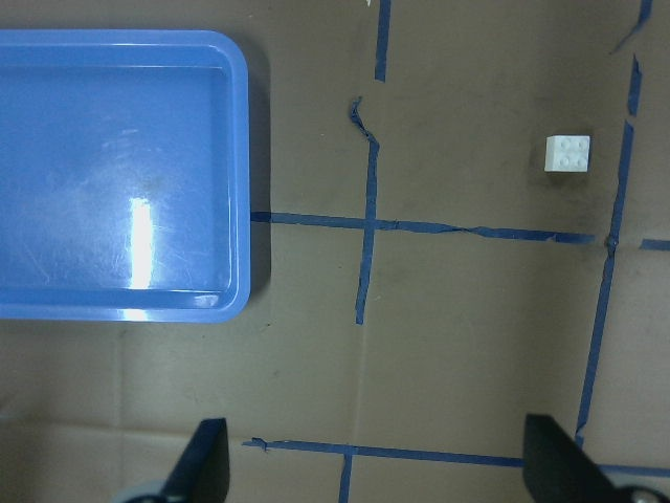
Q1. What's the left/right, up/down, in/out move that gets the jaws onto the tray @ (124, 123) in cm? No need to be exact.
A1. left 22, then up 15, then forward 32

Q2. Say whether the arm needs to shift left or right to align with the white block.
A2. right

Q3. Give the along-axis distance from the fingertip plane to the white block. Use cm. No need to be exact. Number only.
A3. 30

